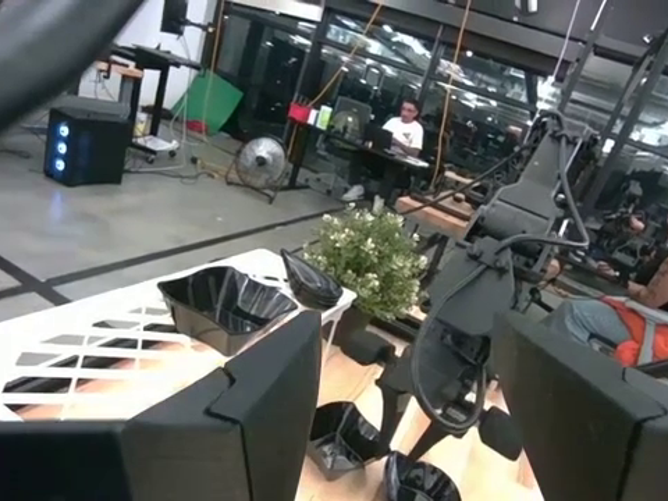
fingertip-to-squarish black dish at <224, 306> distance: 30.2 cm
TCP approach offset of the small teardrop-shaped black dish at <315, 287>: 32.0 cm
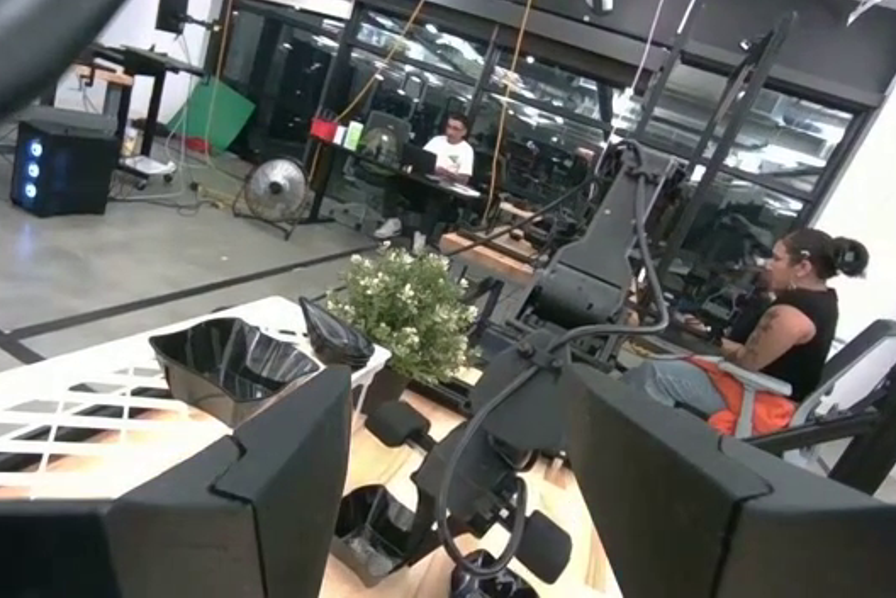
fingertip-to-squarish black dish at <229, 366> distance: 31.0 cm
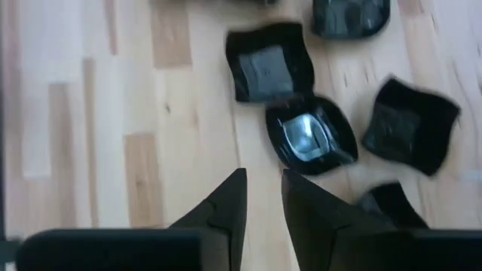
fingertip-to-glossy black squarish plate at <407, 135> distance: 22.3 cm
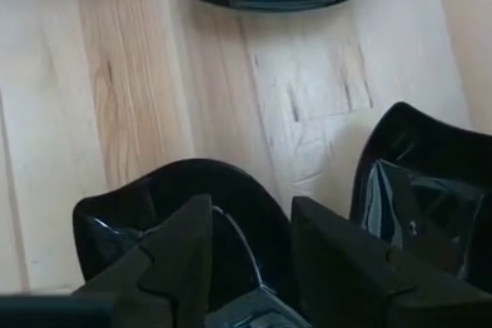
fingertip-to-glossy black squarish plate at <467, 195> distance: 12.0 cm
